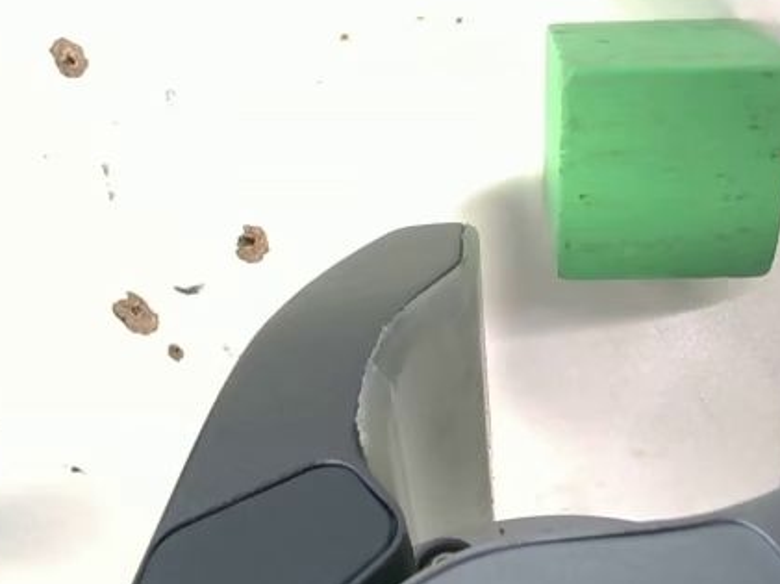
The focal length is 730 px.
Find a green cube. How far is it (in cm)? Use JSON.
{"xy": [671, 145], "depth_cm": 12.2}
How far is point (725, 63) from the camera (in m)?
0.117
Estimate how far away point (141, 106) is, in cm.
16.1
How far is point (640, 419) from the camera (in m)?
0.203
